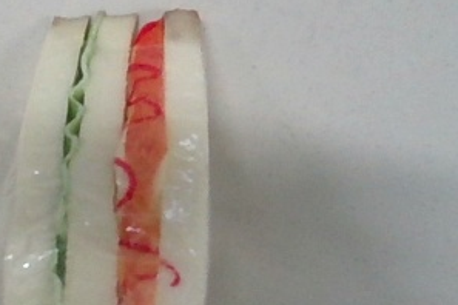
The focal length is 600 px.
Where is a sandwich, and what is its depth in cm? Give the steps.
Position in the image: (108, 265)
Edges: (2, 283), (207, 283)
Size in pixels = 207 - 2 = 205 px
True size ~ 4.8 cm
Distance = focal length * true size / size in pixels = 600 * 4.8 / 205 = 14.0 cm
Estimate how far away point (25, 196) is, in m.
0.151
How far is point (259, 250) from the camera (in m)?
0.209
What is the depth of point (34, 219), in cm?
14.7
